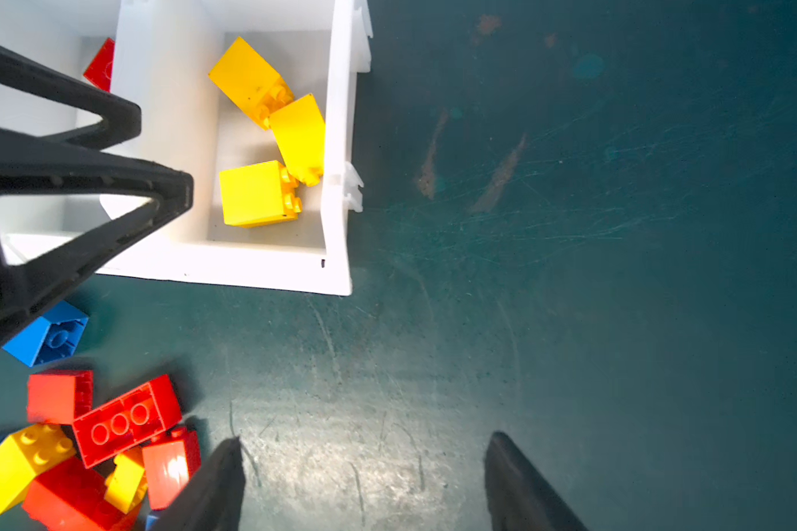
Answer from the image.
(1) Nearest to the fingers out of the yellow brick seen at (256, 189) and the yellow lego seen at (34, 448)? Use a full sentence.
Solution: Of the yellow brick seen at (256, 189) and the yellow lego seen at (34, 448), the one the claw is nearest to is the yellow brick.
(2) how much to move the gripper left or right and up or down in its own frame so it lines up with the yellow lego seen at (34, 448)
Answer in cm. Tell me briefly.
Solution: Move 21.8 cm left and 15.1 cm down.
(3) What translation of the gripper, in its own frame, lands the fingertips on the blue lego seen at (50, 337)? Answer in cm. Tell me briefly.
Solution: It's 21.0 cm left, 8.9 cm down and 15.3 cm forward.
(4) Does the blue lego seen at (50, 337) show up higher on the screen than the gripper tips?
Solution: Yes.
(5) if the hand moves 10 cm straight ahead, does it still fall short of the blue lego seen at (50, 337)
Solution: yes
